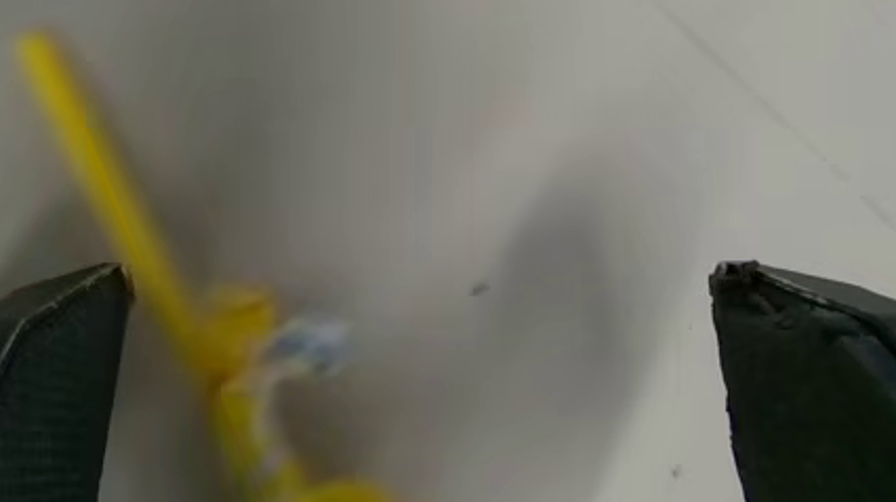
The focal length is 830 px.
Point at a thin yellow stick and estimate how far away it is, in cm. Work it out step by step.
Location: (91, 154)
Opposite edges: (29, 35), (207, 378)
Size in pixels = √((207 − 29)² + (378 − 35)²) = 386 px
True size ≈ 4.7 cm
Distance from the camera = focal length × true size / size in pixels = 830 × 4.7 / 386 = 10.1 cm
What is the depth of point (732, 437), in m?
0.092
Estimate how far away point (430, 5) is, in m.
0.129
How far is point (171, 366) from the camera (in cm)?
9.7
